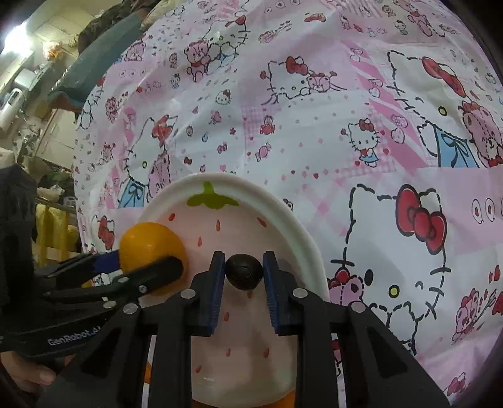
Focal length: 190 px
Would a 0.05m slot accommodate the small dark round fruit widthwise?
Yes
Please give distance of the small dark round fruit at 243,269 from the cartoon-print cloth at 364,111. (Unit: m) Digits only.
0.15
